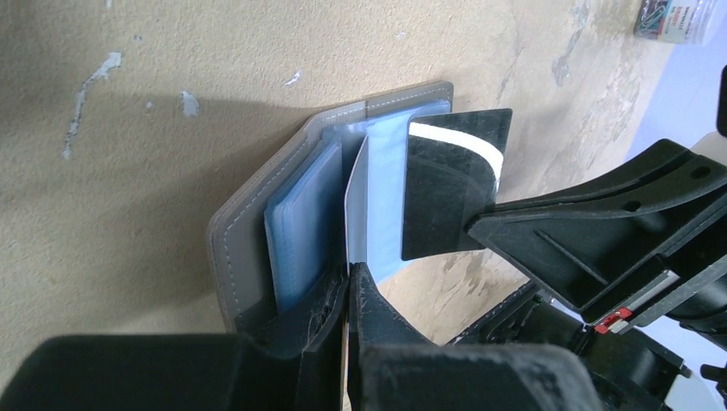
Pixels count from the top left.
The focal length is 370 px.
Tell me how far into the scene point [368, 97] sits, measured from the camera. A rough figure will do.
around 0.16 m
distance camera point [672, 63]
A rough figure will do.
around 0.51 m
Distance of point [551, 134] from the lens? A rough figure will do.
around 0.32 m
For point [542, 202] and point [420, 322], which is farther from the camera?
point [420, 322]
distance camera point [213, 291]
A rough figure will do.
around 0.14 m
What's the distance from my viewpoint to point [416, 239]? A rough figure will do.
around 0.20 m
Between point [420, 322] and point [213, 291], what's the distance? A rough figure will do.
around 0.18 m
